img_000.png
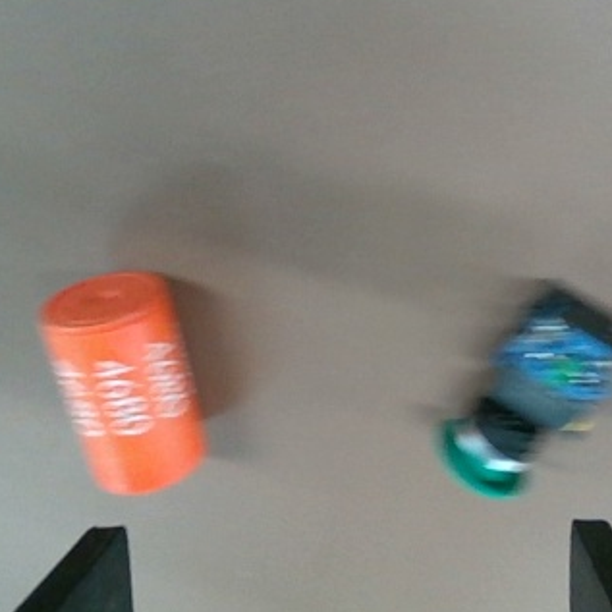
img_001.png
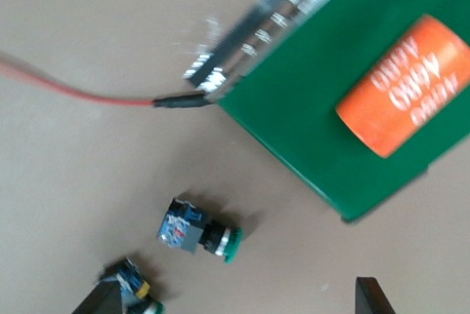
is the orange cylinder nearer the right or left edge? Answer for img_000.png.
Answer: left
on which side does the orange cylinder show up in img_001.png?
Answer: right
